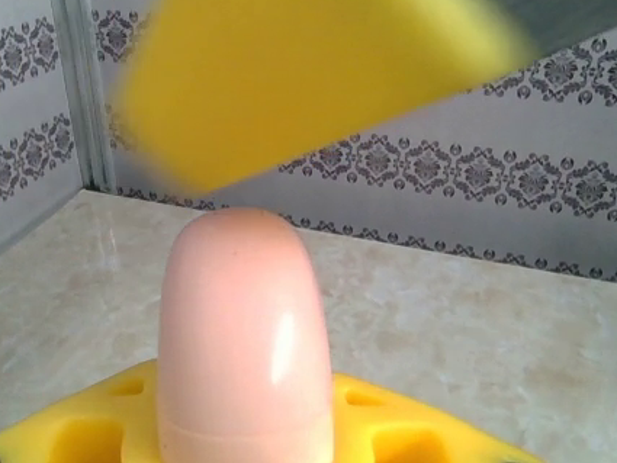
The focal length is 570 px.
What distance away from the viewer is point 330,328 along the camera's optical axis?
0.565m

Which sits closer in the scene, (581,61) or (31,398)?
(31,398)

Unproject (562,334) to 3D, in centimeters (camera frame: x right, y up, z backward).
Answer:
(23.7, -9.6, -57.1)

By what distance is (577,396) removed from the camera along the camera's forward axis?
0.507m

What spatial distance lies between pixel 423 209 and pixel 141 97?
2.287 ft

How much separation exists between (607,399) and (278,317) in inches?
20.62

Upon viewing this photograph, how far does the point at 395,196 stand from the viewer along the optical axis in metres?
0.738

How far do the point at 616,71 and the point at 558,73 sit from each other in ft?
0.172

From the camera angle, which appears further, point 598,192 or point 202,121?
point 598,192

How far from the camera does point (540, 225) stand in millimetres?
705

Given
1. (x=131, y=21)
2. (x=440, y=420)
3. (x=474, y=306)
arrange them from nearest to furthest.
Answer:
(x=440, y=420) → (x=474, y=306) → (x=131, y=21)

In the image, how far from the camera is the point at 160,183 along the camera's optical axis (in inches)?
32.68

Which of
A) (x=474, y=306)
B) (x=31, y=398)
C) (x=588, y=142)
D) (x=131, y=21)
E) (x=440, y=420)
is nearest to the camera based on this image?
(x=440, y=420)

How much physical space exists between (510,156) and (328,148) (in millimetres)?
212

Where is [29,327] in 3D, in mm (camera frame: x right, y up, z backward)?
(-274, -95, -543)

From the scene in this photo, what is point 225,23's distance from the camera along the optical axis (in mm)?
53

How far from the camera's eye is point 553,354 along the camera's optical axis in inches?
21.54

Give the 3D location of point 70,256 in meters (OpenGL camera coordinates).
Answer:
(-0.279, -0.029, -0.647)

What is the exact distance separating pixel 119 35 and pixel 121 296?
36.2 centimetres

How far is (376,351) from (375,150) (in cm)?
27.3

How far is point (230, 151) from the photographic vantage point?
0.197 ft

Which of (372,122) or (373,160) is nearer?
(372,122)

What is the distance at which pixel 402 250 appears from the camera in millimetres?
681
